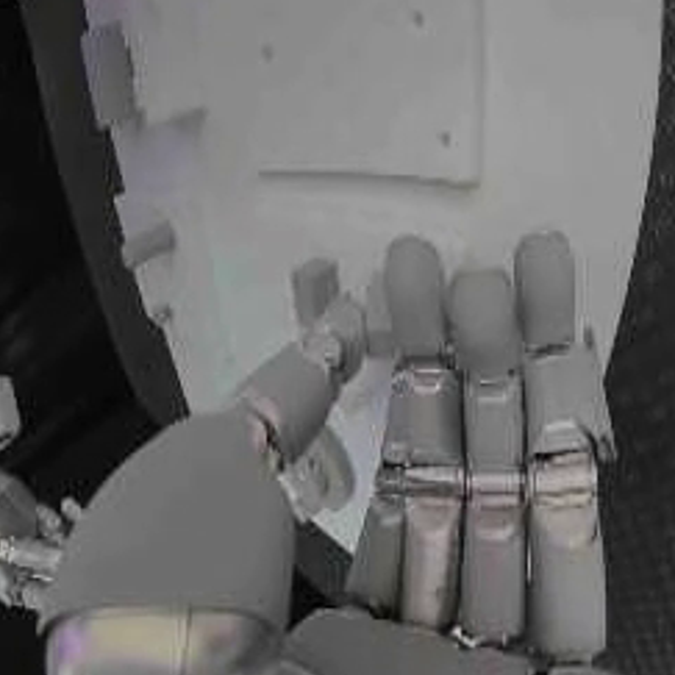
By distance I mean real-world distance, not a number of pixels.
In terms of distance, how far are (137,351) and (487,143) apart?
1.624ft

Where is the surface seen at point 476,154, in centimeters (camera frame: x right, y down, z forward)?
(4.1, -4.5, 10.5)

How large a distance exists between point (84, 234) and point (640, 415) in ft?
1.96

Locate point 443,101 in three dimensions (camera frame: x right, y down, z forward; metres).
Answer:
(0.031, -0.057, 0.104)

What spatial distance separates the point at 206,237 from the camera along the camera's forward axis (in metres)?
0.23

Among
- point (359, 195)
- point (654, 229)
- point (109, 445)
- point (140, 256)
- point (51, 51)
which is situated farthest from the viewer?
point (109, 445)

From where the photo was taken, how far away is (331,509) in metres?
0.24

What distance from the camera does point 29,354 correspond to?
871mm

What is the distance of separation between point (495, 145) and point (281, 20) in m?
0.09

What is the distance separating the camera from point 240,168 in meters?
0.18

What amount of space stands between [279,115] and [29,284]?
106.5 cm

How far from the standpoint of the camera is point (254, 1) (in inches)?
5.27

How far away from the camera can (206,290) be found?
24.7cm

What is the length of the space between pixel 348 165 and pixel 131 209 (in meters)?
0.23

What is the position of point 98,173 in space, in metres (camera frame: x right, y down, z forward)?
(-0.248, -0.146, 0.339)

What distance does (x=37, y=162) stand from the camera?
70.1cm

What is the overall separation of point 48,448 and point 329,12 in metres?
1.30

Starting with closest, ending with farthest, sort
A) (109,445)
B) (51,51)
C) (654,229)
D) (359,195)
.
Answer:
(654,229) < (359,195) < (51,51) < (109,445)

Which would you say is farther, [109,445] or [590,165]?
[109,445]

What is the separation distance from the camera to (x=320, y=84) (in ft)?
0.42

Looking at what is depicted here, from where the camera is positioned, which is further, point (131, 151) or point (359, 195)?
point (131, 151)

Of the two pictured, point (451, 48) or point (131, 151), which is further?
point (131, 151)

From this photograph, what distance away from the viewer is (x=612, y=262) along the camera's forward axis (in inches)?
3.64
